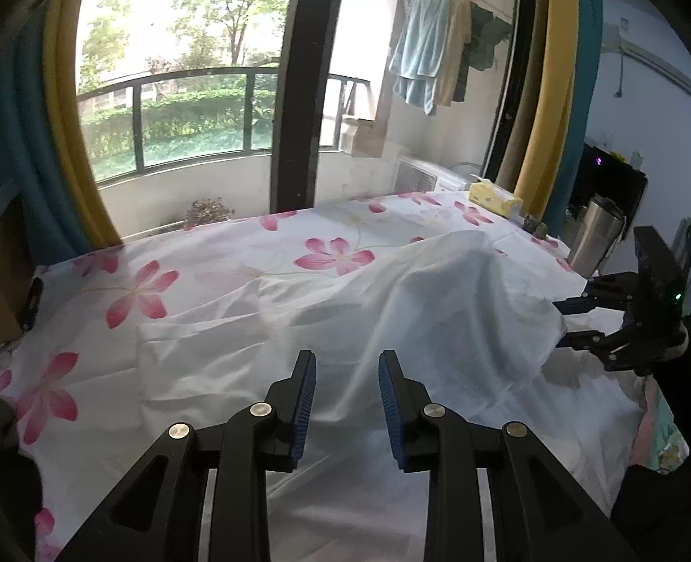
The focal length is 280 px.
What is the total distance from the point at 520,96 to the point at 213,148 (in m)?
1.73

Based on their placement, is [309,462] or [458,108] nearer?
[309,462]

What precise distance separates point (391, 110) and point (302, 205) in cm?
190.9

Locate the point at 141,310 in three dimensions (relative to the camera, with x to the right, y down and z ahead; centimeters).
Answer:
(-21.0, 2.9, 22.6)

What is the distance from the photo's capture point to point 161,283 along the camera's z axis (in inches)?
10.31

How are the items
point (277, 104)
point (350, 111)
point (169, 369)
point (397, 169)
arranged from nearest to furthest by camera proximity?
1. point (169, 369)
2. point (277, 104)
3. point (350, 111)
4. point (397, 169)

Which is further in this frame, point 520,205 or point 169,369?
point 520,205

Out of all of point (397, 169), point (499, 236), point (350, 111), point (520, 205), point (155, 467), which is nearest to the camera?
point (155, 467)

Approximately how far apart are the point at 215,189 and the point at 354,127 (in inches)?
43.84

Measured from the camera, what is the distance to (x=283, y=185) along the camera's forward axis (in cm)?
47.6

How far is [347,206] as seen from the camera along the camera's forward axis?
483mm

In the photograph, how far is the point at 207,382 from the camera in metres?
0.18

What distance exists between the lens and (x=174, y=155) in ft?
4.57

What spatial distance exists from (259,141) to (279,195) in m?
1.52

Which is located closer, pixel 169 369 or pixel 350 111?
pixel 169 369

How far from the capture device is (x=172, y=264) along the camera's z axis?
0.29 m

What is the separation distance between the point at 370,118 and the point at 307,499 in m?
2.29

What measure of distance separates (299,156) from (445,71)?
1167 mm

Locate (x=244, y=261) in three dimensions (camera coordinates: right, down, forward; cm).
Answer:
(-12.2, -2.3, 31.9)

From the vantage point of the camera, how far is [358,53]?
1.64 metres

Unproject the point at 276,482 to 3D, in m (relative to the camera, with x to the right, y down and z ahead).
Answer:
(-0.042, 0.120, 0.130)

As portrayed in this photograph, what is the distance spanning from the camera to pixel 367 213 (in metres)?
0.47

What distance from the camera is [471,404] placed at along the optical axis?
0.18 metres
